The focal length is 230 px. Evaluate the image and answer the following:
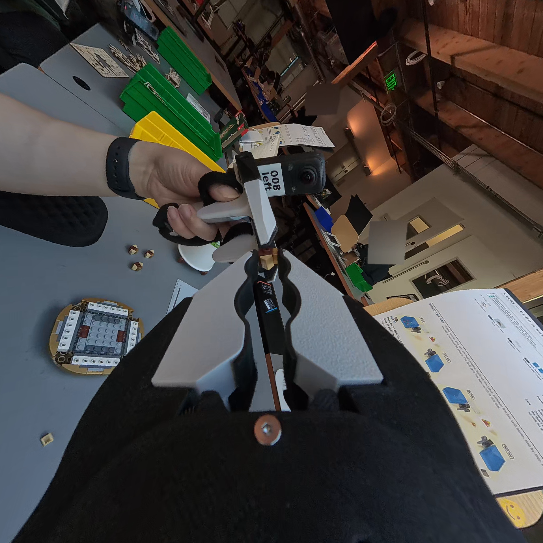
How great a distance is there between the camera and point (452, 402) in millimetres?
370

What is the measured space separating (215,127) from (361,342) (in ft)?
4.911

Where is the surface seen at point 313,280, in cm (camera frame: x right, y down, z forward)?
(2.0, 0.4, 10.5)

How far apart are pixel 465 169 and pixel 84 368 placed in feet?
18.517

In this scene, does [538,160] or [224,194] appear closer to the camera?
[224,194]

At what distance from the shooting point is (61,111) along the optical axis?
1.498 ft

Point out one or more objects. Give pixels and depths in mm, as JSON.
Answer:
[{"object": "grey table", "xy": [35, 282], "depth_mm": 281}]

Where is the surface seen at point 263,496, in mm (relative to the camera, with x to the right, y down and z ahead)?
(-1, 41, 41)

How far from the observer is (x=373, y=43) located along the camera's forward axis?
4210 mm

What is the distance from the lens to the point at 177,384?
63 mm

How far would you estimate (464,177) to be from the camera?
4357mm

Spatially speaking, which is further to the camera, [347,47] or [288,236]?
[347,47]

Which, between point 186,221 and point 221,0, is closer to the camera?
point 186,221

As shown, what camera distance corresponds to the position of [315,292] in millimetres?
97

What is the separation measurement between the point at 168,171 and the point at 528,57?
453.7 centimetres

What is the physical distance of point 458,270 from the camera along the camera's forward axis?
393.4 cm

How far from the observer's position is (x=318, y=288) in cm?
9.9

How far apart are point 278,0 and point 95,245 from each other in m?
6.692
